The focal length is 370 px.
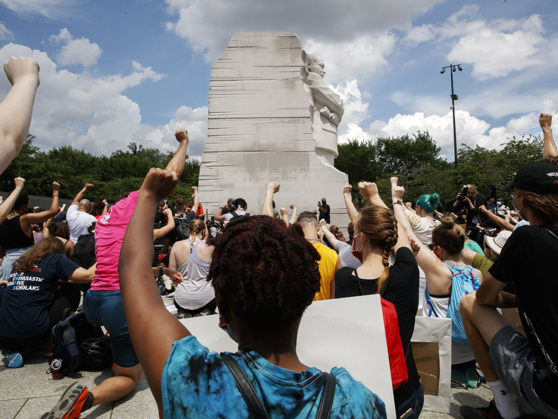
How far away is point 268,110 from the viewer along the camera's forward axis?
41.6ft

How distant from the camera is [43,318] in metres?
3.93

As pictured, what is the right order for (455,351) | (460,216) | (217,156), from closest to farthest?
(455,351)
(460,216)
(217,156)

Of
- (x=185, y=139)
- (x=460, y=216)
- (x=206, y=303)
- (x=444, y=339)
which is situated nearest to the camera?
(x=185, y=139)

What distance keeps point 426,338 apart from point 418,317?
0.59 ft

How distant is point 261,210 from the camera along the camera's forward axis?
1213cm

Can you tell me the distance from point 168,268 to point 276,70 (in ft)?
33.6

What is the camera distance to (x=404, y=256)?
2.17m

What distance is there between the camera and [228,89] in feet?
41.7

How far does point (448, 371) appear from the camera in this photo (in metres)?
2.65

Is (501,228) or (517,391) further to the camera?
(501,228)

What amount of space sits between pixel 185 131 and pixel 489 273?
200cm

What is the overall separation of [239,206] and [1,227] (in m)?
4.79

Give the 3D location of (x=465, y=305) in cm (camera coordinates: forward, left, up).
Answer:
(263, -133, -68)

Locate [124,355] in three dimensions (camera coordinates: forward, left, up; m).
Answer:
(2.96, 1.26, -1.19)

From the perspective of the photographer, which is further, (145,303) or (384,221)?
(384,221)

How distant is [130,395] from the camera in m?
3.22

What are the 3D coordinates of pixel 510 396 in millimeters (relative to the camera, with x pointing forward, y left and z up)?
(2388, -1501, -1208)

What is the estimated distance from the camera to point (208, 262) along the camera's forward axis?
13.6ft

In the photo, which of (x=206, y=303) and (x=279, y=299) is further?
(x=206, y=303)

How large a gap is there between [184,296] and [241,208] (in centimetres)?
463

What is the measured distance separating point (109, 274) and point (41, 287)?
1484mm

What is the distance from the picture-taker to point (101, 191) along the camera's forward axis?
45797mm
